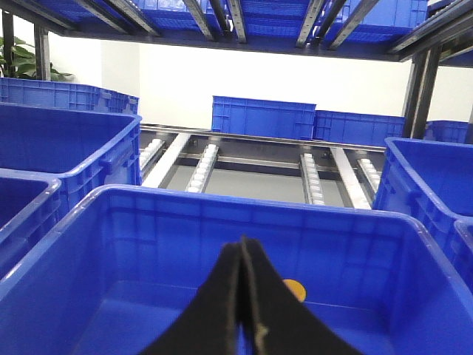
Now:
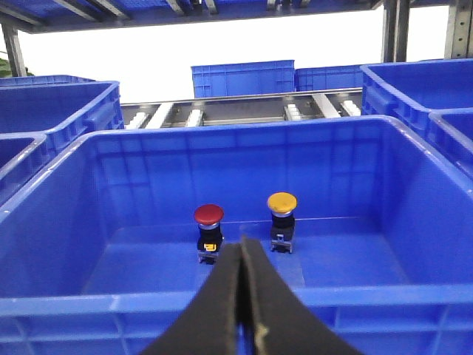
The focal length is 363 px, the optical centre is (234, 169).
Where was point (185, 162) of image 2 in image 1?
[197, 228]
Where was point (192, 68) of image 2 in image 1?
[214, 97]
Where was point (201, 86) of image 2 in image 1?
[220, 116]
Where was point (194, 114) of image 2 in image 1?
[210, 149]
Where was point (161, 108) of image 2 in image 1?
[178, 139]
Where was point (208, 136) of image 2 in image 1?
[224, 207]
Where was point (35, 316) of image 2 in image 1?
out of view
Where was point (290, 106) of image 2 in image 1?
[306, 155]
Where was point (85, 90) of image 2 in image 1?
[106, 120]
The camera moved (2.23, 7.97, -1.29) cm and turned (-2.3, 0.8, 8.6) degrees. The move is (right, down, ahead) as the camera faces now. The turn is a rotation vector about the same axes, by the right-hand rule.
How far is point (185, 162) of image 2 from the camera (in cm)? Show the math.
In image 1: (197, 228)
Lens distortion: small
Without the rotation = (197, 228) rotated by (2.3, -0.8, -8.6) degrees = (200, 218)
Shift in y = 218 - 162 = 56 px
Pixels from centre = 218 - 169 = 49 px
Depth = (focal length * move down - pixels from centre * move ahead) / shift = (363 * 7.97 - 49 * (-1.29)) / 56 = (2893.11 - (-63.21)) / 56 = 2956.32 / 56 = 52.8 cm
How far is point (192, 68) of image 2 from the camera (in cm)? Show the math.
In image 1: (214, 97)
Lens distortion: small
Without the rotation = (214, 97) rotated by (2.3, -0.8, -8.6) degrees = (197, 86)
Shift in y = 86 - 68 = 18 px
Pixels from centre = 86 - 169 = -83 px
Depth = (focal length * move down - pixels from centre * move ahead) / shift = (363 * 7.97 - (-83) * (-1.29)) / 18 = (2893.11 - 107.07) / 18 = 2786.04 / 18 = 154.8 cm
